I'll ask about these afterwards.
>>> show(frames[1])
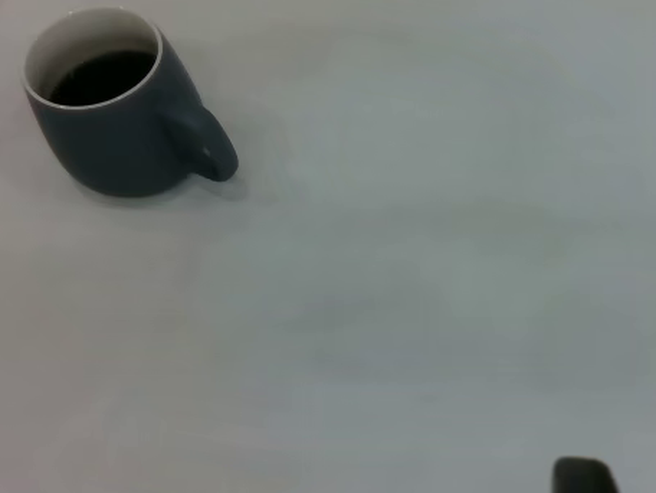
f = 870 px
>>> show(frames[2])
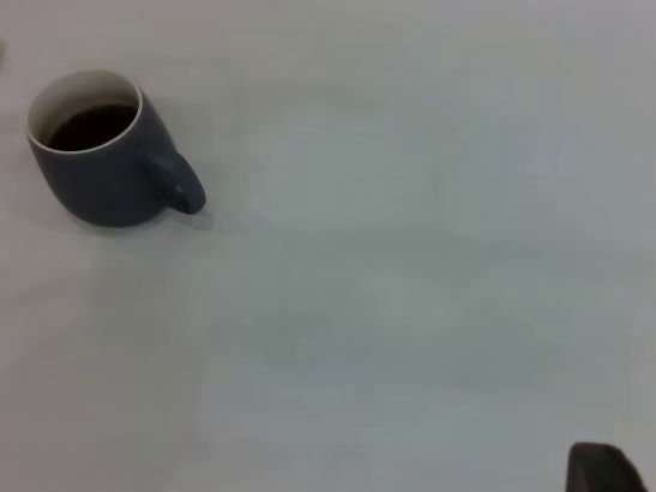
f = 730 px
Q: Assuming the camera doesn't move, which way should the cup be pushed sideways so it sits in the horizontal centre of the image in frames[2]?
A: right
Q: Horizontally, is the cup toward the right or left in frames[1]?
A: left
